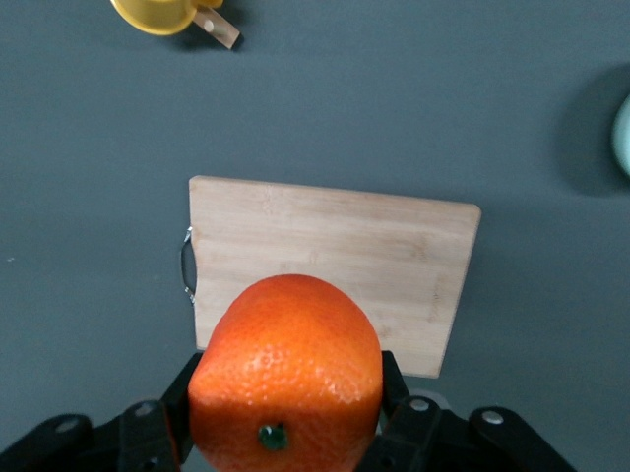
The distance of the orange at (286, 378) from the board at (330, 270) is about 13.8 inches.
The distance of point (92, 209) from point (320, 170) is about 11.4 inches.
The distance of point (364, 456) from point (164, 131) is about 16.8 inches.
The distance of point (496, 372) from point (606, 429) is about 7.4 inches.
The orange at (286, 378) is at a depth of 4.5 inches.
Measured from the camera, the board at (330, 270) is 18.2 inches away.
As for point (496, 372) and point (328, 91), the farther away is point (496, 372).
